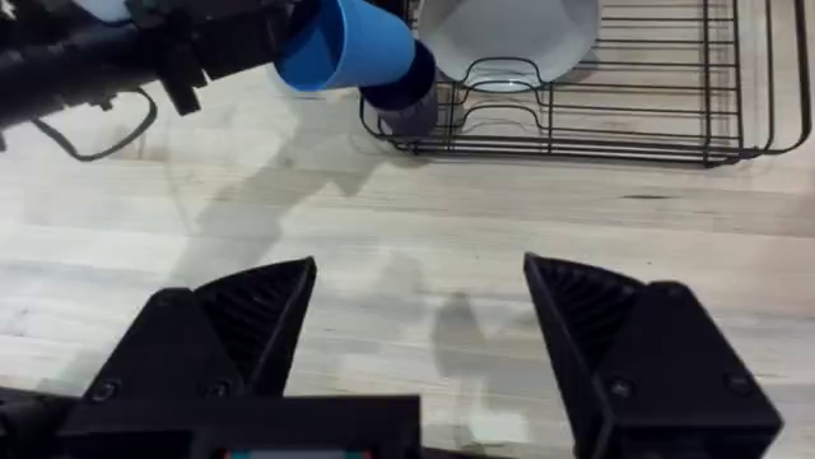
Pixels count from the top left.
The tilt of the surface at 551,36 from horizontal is 67 deg.
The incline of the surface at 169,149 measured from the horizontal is 0 deg.
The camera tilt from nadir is 13 deg.
